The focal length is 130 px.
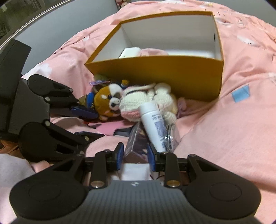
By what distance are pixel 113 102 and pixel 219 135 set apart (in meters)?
0.181

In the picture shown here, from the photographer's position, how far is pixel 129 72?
0.840 ft

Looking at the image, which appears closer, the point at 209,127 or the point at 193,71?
the point at 209,127

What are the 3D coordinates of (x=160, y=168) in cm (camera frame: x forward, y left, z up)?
(9.4, -1.9, -4.2)

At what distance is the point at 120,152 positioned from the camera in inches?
4.48

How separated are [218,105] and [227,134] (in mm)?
92

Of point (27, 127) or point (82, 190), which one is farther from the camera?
point (27, 127)

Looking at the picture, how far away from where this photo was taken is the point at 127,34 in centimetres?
39.3

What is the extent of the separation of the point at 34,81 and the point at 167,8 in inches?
27.46

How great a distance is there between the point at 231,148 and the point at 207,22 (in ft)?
1.100

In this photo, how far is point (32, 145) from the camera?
0.327ft

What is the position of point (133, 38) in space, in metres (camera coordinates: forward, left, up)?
(0.405, 0.011, 0.277)

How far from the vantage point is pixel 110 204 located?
4.2cm

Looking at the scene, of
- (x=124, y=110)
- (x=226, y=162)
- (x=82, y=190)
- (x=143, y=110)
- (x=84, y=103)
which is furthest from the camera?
(x=84, y=103)

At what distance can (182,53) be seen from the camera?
331mm

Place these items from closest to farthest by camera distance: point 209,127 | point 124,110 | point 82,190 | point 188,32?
point 82,190 → point 209,127 → point 124,110 → point 188,32

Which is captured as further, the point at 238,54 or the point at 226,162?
the point at 238,54

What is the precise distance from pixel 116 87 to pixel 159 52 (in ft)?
0.542

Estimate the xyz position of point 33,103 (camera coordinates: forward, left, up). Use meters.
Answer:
(0.122, 0.125, 0.015)

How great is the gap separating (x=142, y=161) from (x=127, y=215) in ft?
0.380

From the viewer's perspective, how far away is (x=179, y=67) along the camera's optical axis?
0.636ft

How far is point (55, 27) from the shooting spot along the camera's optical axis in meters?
1.035

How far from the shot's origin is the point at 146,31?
359 mm
